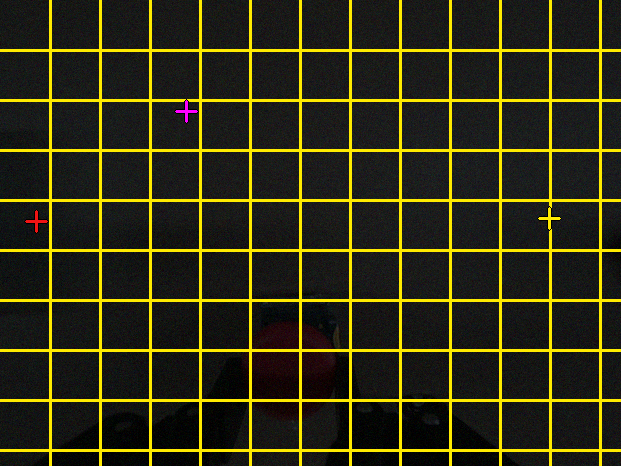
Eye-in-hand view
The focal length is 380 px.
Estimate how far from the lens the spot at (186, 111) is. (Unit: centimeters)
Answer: 22.8
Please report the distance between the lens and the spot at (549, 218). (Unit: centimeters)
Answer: 24.4
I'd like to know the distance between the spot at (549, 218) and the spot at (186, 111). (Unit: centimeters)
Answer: 24.1
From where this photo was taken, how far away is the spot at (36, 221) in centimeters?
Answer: 23.2
